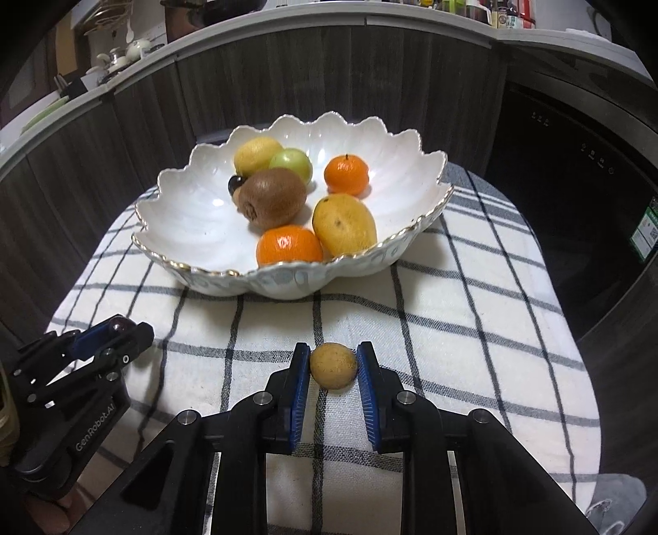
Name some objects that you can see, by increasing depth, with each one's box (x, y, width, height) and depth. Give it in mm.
green fruit: [312, 193, 65, 64], 157 mm
orange tangerine: [256, 225, 68, 42], 160 mm
brown kiwi: [237, 168, 69, 62], 193 mm
white scalloped bowl: [132, 112, 321, 188], 226 mm
orange tangerine: [324, 154, 45, 42], 232 mm
green fruit: [269, 148, 44, 36], 234 mm
green fruit: [234, 136, 49, 42], 245 mm
dark purple grape: [228, 175, 19, 22], 251 mm

